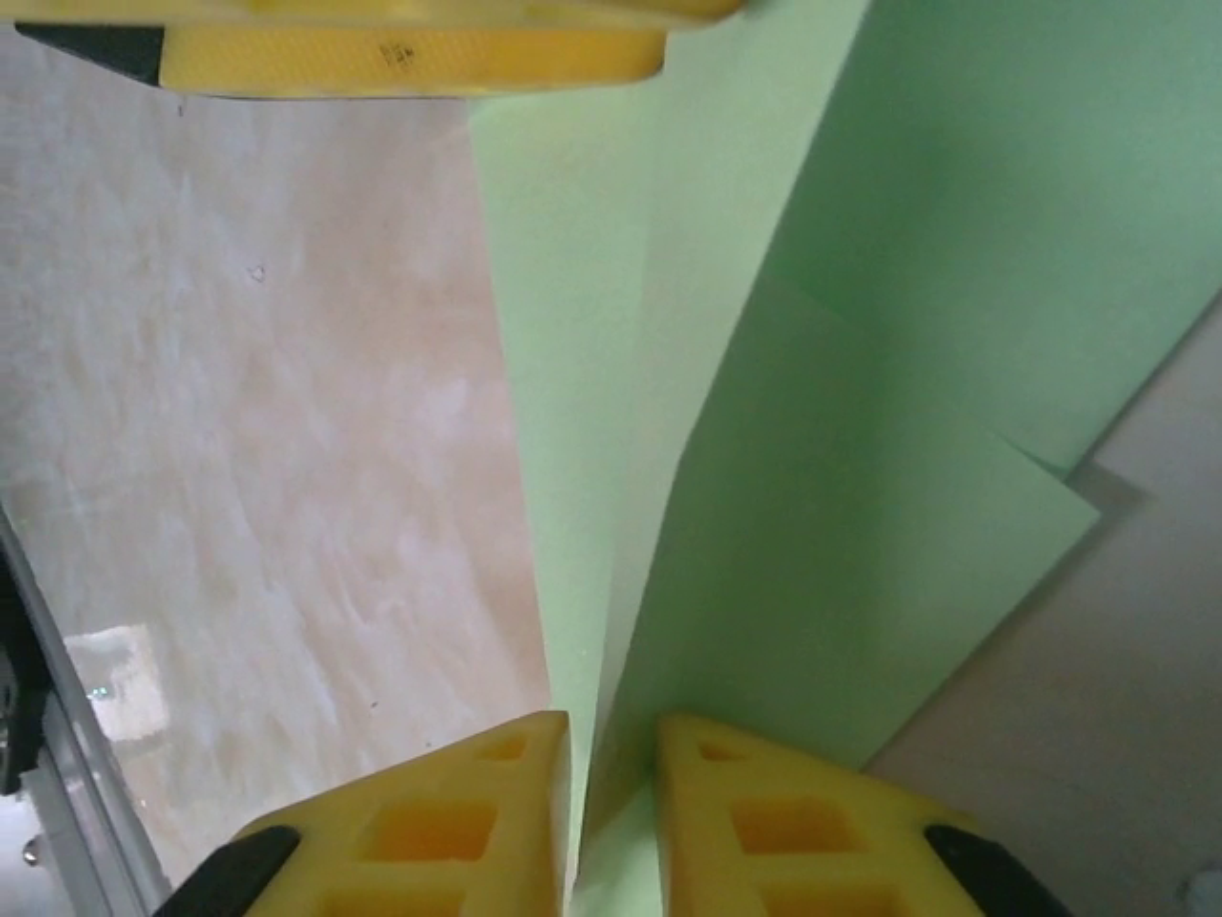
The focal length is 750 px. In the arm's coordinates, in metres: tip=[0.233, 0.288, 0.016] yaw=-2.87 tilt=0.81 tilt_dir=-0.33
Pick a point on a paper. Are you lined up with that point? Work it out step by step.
Paper: at (898, 554)
Spot straight below the gripper: (616, 750)
Gap right in the image ≈ 0.033 m
Gap up in the image ≈ 0.027 m
Image right, in the arm's axes = (cos(yaw), sin(yaw)) = (cos(-2.87), sin(-2.87)) = (-0.963, -0.268)
Image up, in the arm's axes = (-sin(yaw), cos(yaw)) = (0.268, -0.963)
Move = gap right × image right + gap up × image up = 0.033 × (-0.963, -0.268) + 0.027 × (0.268, -0.963) = (-0.025, -0.035) m
Goal = tip + move = (0.233, 0.288) + (-0.025, -0.035) = (0.208, 0.253) m
Distance to move = √((-0.025)² + (-0.035)²) = 0.043 m
Lined up (within 0.02 m)? 0.043 ≥ 0.02, so no
